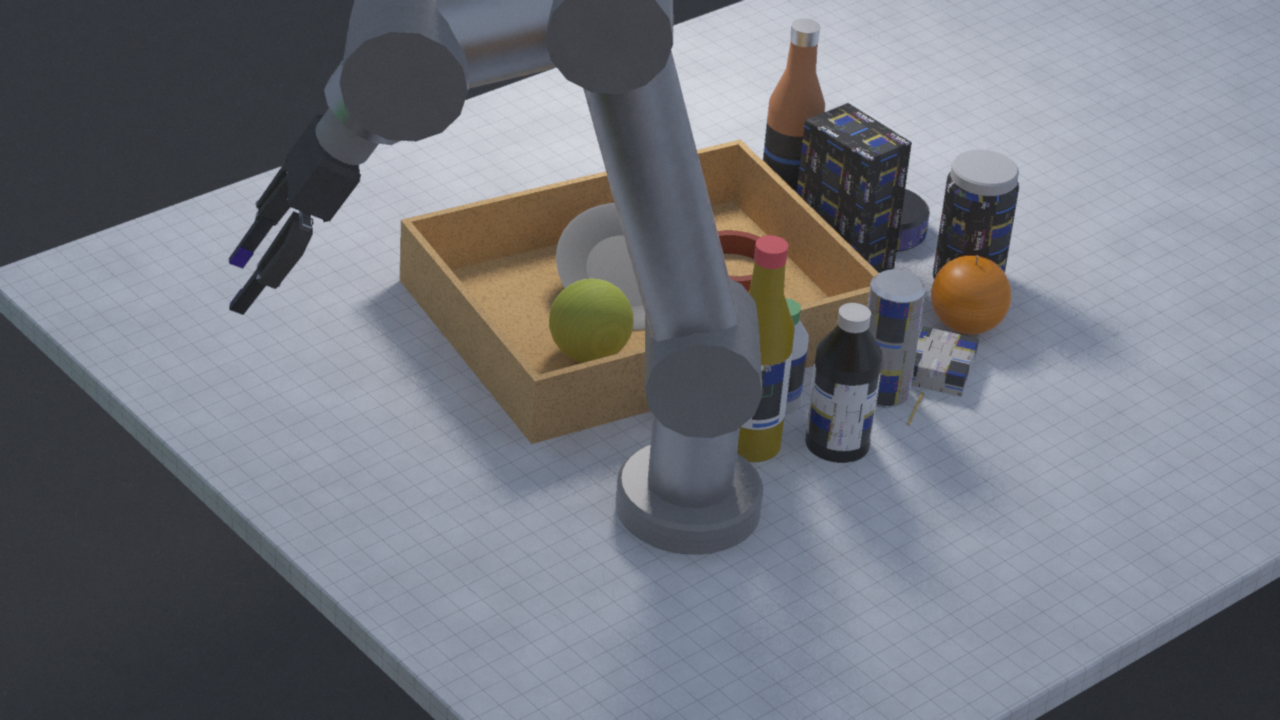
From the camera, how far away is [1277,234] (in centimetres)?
317.1

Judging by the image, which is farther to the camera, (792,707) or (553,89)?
(553,89)

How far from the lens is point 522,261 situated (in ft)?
9.93

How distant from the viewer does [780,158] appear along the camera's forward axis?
120.85 inches

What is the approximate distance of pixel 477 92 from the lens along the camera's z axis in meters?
4.81

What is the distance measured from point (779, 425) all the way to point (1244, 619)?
129.5 cm

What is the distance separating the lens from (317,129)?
2.45m

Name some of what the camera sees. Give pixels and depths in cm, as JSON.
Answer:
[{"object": "jar", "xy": [978, 208], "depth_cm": 295.8}, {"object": "can", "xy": [896, 331], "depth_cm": 280.9}]

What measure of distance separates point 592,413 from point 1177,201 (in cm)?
79.3

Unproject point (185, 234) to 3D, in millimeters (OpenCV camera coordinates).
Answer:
(-474, -131, 3033)

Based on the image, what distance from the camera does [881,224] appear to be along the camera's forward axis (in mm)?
3012

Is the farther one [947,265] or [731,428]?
[947,265]

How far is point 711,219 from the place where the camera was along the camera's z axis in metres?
2.52

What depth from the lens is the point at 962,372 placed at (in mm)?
2881

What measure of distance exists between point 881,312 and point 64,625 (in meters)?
1.36

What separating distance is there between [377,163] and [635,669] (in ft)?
2.77

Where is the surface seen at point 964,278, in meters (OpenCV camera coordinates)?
(0.327, -0.082, 2.935)

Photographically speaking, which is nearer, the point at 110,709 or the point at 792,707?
the point at 792,707
